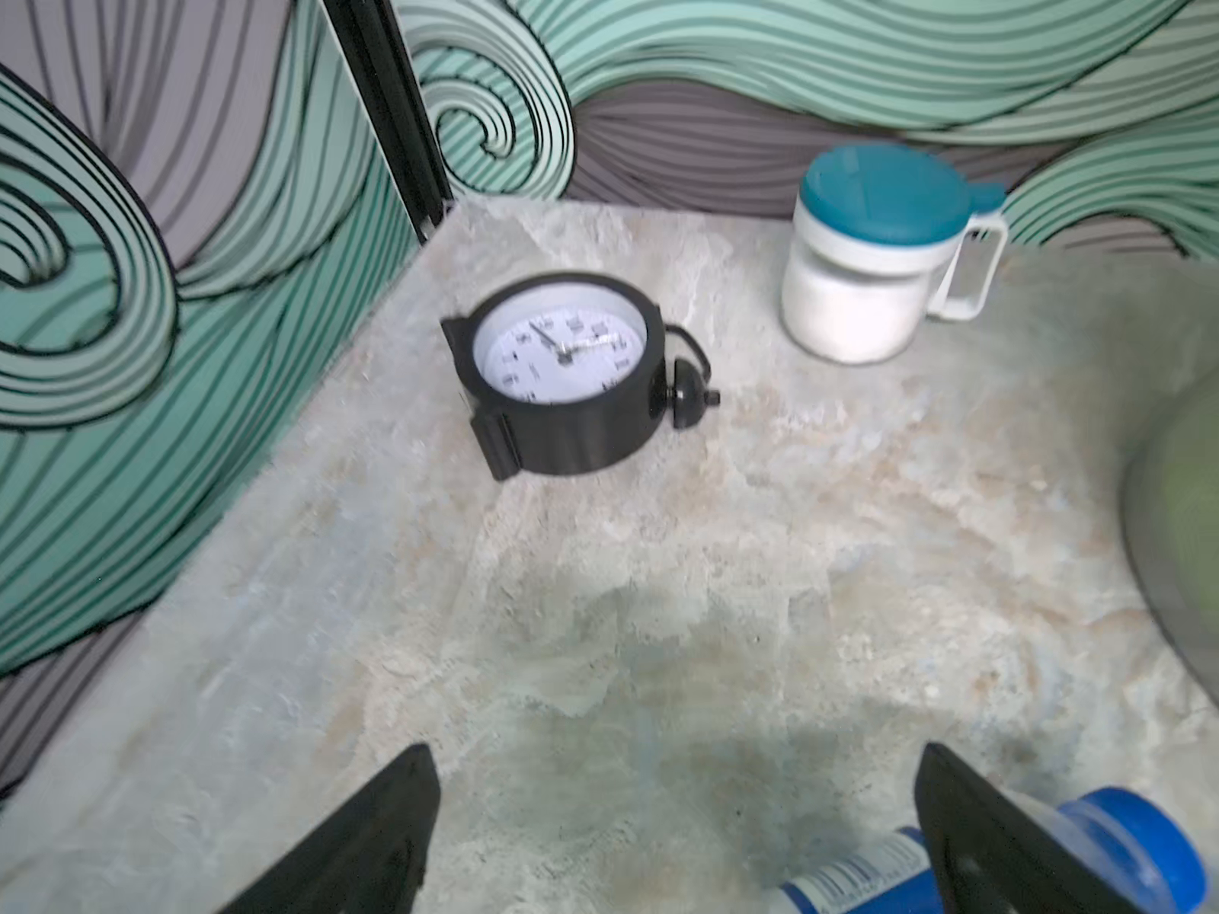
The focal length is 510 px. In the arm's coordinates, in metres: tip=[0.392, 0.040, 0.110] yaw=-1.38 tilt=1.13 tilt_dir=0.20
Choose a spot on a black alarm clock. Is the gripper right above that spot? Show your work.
Black alarm clock: at (558, 347)
Going straight down, the gripper lands at: (677, 829)
Gap right in the image ≈ -0.060 m
Gap up in the image ≈ 0.196 m
Image right, in the arm's axes = (cos(yaw), sin(yaw)) = (cos(-1.38), sin(-1.38)) = (0.190, -0.982)
Image up, in the arm's axes = (-sin(yaw), cos(yaw)) = (0.982, 0.190)
Move = gap right * image right + gap up * image up = -0.060 * (0.190, -0.982) + 0.196 * (0.982, 0.190) = (0.181, 0.096) m
Target = tip + move = (0.392, 0.040) + (0.181, 0.096) = (0.573, 0.136) m
Distance to move = sqrt(0.181^2 + 0.096^2) = 0.205 m
Lined up (within 0.02 m)? 0.205 >= 0.02, so no
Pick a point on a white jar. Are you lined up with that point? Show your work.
White jar: at (872, 268)
Going straight down, the gripper lands at: (677, 829)
Gap right in the image ≈ 0.099 m
Gap up in the image ≈ 0.208 m
Image right, in the arm's axes = (cos(yaw), sin(yaw)) = (cos(-1.38), sin(-1.38)) = (0.190, -0.982)
Image up, in the arm's axes = (-sin(yaw), cos(yaw)) = (0.982, 0.190)
Move = gap right * image right + gap up * image up = 0.099 * (0.190, -0.982) + 0.208 * (0.982, 0.190) = (0.223, -0.058) m
Target = tip + move = (0.392, 0.040) + (0.223, -0.058) = (0.615, -0.018) m
Distance to move = sqrt(0.223^2 + (-0.058)^2) = 0.230 m
Lined up (within 0.02 m)? 0.230 >= 0.02, so no
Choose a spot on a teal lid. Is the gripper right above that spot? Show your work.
Teal lid: at (882, 192)
Going straight down, the gripper lands at: (677, 829)
Gap right in the image ≈ 0.105 m
Gap up in the image ≈ 0.237 m
Image right, in the arm's axes = (cos(yaw), sin(yaw)) = (cos(-1.38), sin(-1.38)) = (0.190, -0.982)
Image up, in the arm's axes = (-sin(yaw), cos(yaw)) = (0.982, 0.190)
Move = gap right * image right + gap up * image up = 0.105 * (0.190, -0.982) + 0.237 * (0.982, 0.190) = (0.253, -0.058) m
Target = tip + move = (0.392, 0.040) + (0.253, -0.058) = (0.645, -0.018) m
Distance to move = sqrt(0.253^2 + (-0.058)^2) = 0.260 m
Lined up (within 0.02 m)? 0.260 >= 0.02, so no
